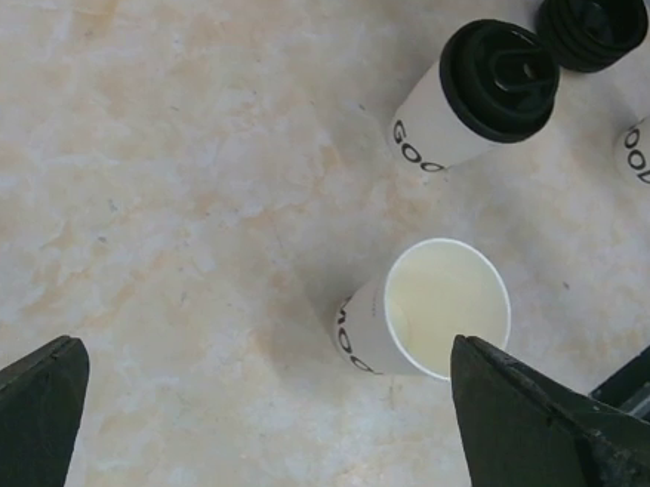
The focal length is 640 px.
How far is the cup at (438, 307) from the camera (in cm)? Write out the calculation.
True size ≈ 11.7 cm
Edge pixels: (348, 360), (498, 273)
Apparent size = √((498 - 348)² + (360 - 273)²) = 173 px
Distance = focal length × true size / apparent size = 640 × 11.7 / 173 = 43.3 cm
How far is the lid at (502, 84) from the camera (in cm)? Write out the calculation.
True size ≈ 8.6 cm
Edge pixels: (459, 32), (540, 128)
Apparent size = √((540 - 459)² + (128 - 32)²) = 126 px
Distance = focal length × true size / apparent size = 640 × 8.6 / 126 = 43.7 cm
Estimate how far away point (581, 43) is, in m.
0.570
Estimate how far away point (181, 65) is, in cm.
49.3
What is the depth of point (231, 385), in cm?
45.1
